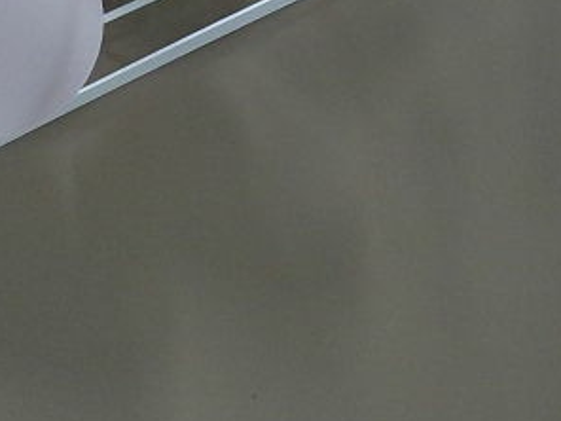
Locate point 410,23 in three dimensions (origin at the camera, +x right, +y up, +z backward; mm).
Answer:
(54, 77, -363)

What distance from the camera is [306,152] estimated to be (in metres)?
0.358

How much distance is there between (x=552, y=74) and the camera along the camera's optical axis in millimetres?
359

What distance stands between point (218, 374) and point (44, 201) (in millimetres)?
99

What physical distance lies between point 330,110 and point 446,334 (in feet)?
0.329

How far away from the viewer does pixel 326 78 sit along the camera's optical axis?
361 mm

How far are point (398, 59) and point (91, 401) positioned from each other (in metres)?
0.184

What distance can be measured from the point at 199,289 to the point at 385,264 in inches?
2.93

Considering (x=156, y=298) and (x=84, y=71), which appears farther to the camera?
(x=156, y=298)

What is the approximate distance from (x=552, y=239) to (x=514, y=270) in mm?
19

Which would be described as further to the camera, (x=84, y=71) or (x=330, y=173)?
(x=330, y=173)

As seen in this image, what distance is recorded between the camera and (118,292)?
0.352m

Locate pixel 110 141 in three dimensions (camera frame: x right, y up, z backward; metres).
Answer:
(-0.070, 0.028, -0.360)

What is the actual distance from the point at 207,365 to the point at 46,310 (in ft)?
0.224

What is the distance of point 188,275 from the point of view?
1.156 feet

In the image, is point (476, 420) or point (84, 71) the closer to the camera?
point (84, 71)

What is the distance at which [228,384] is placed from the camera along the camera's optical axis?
1.138ft

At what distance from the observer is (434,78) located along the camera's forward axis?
1.182 ft

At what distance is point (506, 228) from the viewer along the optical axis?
352 mm

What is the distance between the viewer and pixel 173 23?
0.365 m

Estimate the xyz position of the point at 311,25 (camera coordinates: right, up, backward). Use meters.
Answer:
(0.013, 0.077, -0.364)
